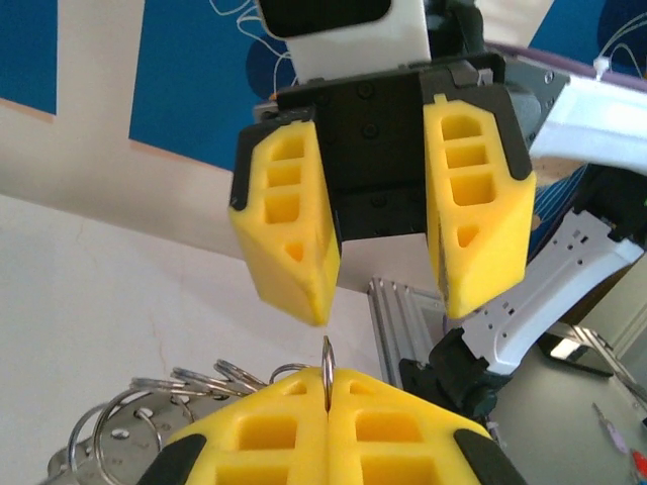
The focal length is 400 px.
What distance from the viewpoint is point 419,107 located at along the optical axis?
0.143 meters

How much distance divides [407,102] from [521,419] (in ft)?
2.100

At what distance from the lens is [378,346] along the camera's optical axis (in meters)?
0.637

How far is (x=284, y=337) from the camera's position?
579 mm

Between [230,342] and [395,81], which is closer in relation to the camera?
[395,81]

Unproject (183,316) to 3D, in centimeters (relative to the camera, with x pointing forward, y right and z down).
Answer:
(54.6, -19.4, 10.3)

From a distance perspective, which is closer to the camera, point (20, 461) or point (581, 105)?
point (581, 105)

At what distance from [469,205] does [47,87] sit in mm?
709

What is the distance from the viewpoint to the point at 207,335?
534mm

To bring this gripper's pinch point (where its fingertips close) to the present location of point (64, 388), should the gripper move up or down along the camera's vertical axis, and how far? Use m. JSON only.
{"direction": "down", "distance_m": 0.119}

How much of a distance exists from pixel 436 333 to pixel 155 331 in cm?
47.7

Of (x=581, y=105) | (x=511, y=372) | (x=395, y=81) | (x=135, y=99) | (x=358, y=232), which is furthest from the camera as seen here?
(x=135, y=99)

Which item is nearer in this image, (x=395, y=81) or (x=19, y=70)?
(x=395, y=81)

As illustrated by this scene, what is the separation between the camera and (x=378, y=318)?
0.696 m

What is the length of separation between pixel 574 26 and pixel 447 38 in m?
0.517

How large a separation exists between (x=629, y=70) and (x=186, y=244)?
794 millimetres

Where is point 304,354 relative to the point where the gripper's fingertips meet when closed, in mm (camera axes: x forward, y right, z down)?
(472, -29, 125)

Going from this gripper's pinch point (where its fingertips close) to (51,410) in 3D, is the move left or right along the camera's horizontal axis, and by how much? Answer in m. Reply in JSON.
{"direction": "left", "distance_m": 0.272}

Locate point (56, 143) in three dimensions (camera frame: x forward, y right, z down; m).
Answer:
(0.644, -0.438, -0.160)

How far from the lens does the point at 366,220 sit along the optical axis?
169 millimetres

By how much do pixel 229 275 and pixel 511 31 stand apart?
56.7 cm

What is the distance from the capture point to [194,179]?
2.241ft

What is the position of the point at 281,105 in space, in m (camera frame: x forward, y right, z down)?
(0.146, -0.016, -0.050)

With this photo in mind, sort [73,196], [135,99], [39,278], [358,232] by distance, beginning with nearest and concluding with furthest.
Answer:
[358,232] < [39,278] < [135,99] < [73,196]

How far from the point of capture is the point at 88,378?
429 millimetres

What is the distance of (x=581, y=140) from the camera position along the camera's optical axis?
0.278m

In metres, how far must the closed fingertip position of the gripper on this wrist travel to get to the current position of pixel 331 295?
0.028
